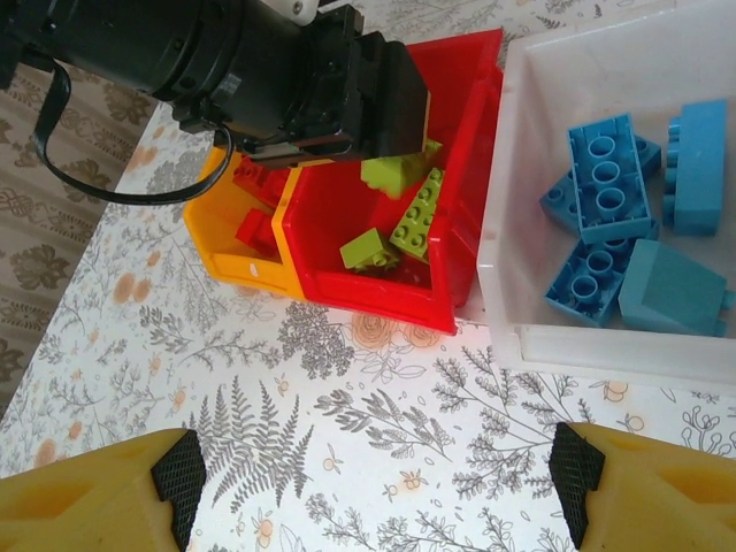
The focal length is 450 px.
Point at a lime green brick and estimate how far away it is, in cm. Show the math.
Pixel: (369, 250)
Opposite edges: (347, 268), (389, 244)
Apparent size = √((389 - 347)² + (268 - 244)²) = 48 px
Physical size ≈ 3.4 cm
Distance = focal length × physical size / apparent size = 450 × 3.4 / 48 = 31.9 cm
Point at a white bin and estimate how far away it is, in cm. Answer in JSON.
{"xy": [660, 56], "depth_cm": 23.6}
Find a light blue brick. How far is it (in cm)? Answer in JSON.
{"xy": [612, 200], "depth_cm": 23.1}
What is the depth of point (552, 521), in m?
0.231
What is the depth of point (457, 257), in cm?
25.3
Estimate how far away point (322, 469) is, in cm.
31.1
